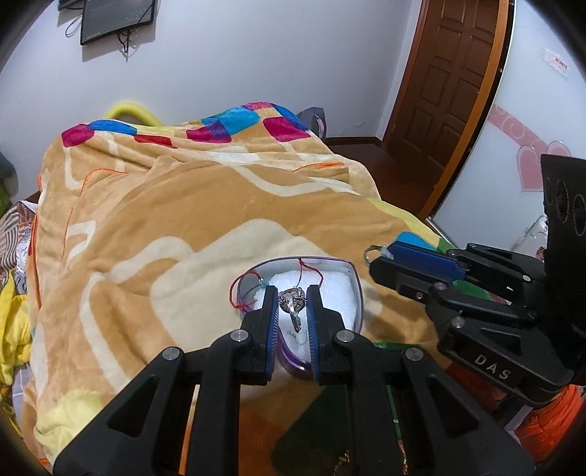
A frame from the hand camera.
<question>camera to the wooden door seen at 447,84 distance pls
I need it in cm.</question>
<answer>110.1</answer>
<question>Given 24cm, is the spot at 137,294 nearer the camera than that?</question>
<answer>Yes.</answer>
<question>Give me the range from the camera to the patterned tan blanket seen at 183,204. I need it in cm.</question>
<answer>22.1</answer>
